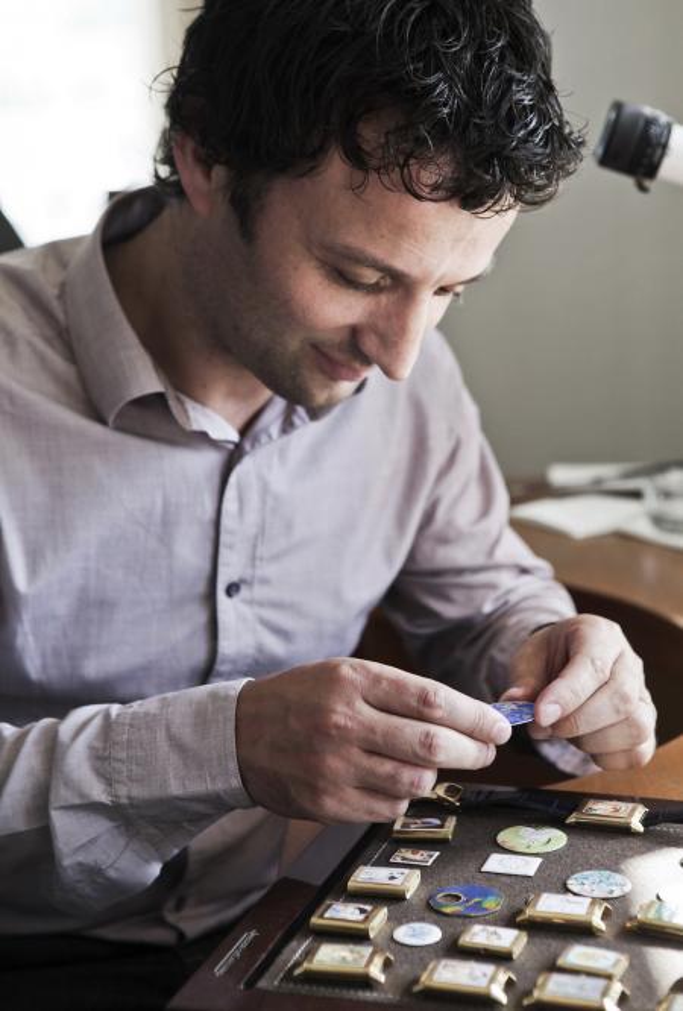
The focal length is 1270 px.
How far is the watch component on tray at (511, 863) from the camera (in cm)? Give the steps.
Endpoints: (484, 861), (538, 868)
Real span ≈ 3.6 cm
Apparent span = √((538 − 484)² + (868 − 861)²) = 54 px
Depth = focal length × real span / apparent span = 1270 × 3.6 / 54 = 84.7 cm
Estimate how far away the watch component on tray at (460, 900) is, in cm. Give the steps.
Endpoints: (427, 903), (502, 898)
Real span ≈ 4.7 cm
Apparent span = √((502 − 427)² + (903 − 898)²) = 75 px
Depth = focal length × real span / apparent span = 1270 × 4.7 / 75 = 79.6 cm
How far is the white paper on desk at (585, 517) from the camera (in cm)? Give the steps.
Endpoints: (511, 514), (642, 514)
Real span ≈ 19.2 cm
Apparent span = 642 − 511 = 131 px
Depth = focal length × real span / apparent span = 1270 × 19.2 / 131 = 186.1 cm
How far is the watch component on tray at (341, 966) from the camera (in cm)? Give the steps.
Endpoints: (302, 959), (389, 965)
Real span ≈ 5.0 cm
Apparent span = √((389 − 302)² + (965 − 959)²) = 87 px
Depth = focal length × real span / apparent span = 1270 × 5.0 / 87 = 73.0 cm
